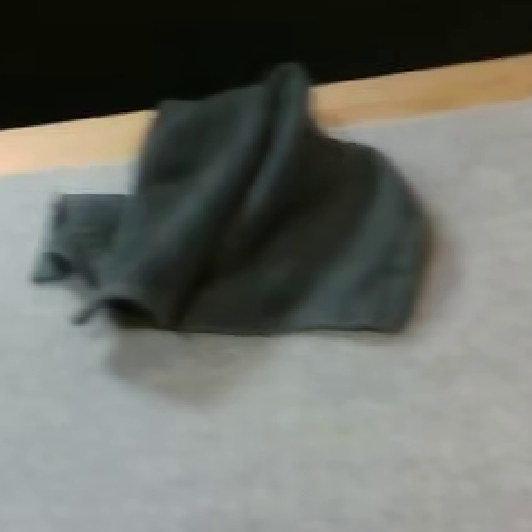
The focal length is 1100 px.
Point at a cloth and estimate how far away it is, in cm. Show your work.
Pixel: (259, 225)
Edges: (58, 199), (413, 199)
Size in pixels = 413 − 58 = 355 px
Real size ≈ 21.4 cm
Depth = focal length × real size ÷ size in pixels = 1100 × 21.4 ÷ 355 = 66.3 cm
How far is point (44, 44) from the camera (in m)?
1.204
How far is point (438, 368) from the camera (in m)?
0.550
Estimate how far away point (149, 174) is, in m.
0.677
